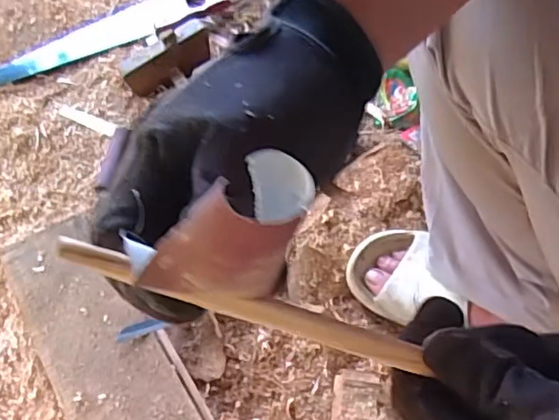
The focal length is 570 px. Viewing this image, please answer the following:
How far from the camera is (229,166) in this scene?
226 mm

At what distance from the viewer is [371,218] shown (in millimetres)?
760

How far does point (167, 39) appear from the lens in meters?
0.852

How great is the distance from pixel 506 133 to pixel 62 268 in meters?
0.530

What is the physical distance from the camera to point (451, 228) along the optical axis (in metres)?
0.601

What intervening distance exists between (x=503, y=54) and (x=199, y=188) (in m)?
0.231

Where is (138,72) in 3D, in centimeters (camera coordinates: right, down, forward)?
(-21.4, -20.8, 86.1)

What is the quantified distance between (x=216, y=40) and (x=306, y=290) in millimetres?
461

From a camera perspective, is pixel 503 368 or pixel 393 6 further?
pixel 393 6

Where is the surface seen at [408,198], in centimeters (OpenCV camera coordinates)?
(17.0, -1.6, 76.6)

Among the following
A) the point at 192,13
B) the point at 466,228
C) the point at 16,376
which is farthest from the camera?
the point at 192,13

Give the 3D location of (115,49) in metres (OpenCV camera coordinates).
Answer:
(-0.269, -0.263, 0.930)

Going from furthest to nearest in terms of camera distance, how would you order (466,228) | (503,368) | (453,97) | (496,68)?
1. (466,228)
2. (453,97)
3. (496,68)
4. (503,368)

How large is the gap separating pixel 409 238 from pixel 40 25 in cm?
72.8

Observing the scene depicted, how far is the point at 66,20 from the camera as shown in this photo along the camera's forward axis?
0.984 m

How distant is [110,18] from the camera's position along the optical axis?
0.968 m

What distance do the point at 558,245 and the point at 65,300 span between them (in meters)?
0.523

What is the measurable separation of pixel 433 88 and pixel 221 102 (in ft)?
0.790

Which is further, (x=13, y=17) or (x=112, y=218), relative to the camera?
(x=13, y=17)

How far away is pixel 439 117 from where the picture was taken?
17.46 inches

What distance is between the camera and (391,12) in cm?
28.6

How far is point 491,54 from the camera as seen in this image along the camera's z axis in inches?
14.24

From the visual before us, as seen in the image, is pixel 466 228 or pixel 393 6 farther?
pixel 466 228
